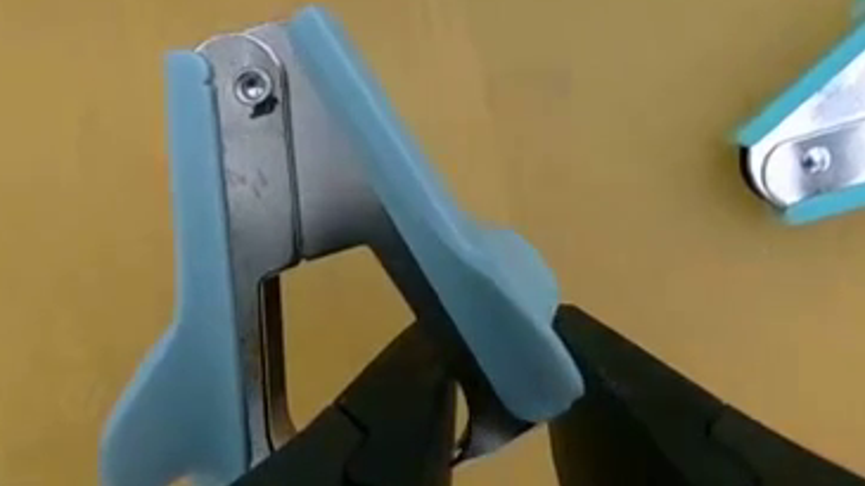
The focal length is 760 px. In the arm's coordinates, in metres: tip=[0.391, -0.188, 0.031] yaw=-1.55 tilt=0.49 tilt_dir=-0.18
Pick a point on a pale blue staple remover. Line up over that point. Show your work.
Pale blue staple remover: pixel (302, 226)
Spot straight below the gripper: (491, 331)
Error right in the picture ~ -0.026 m
Error up in the picture ~ 0.013 m
Picture right, in the arm's axes = (cos(yaw), sin(yaw)) = (cos(-1.55), sin(-1.55)) = (0.021, -1.000)
Picture up, in the arm's axes = (-sin(yaw), cos(yaw)) = (1.000, 0.021)
Move = error right * picture right + error up * picture up = -0.026 * (0.021, -1.000) + 0.013 * (1.000, 0.021) = (0.012, 0.026) m
Target = tip + move = (0.391, -0.188) + (0.012, 0.026) = (0.403, -0.162) m
Length of the move = sqrt(0.012**2 + 0.026**2) = 0.029 m
Lined up already (within 0.02 m)? 0.029 >= 0.02, so no
